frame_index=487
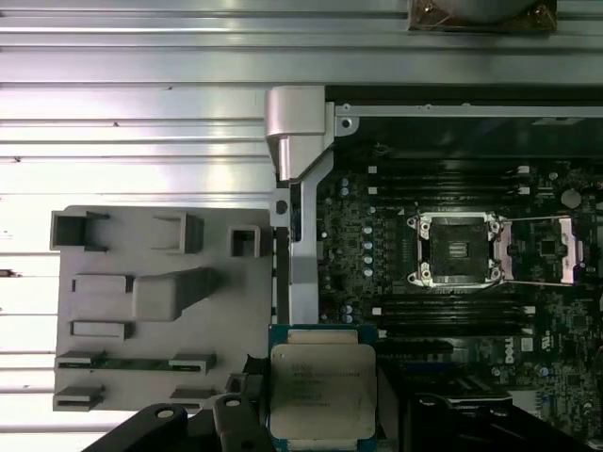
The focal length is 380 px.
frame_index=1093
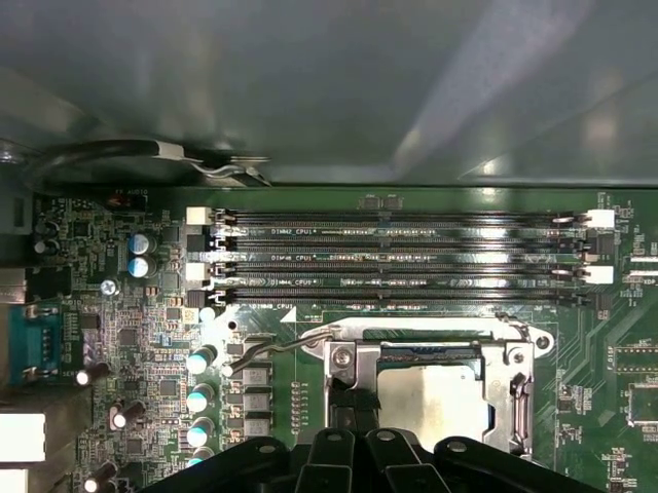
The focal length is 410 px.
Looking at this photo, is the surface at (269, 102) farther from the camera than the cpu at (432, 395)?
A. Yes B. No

B

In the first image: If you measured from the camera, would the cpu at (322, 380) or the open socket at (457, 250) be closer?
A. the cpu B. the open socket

A

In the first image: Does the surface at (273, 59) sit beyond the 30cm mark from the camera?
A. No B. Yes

B

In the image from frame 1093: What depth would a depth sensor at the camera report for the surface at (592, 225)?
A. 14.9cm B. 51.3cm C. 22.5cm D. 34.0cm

A

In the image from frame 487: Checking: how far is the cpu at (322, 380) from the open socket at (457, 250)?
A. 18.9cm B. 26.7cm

B

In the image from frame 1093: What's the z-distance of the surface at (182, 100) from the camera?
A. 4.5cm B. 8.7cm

B

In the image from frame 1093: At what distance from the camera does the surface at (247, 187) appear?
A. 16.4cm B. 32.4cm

A

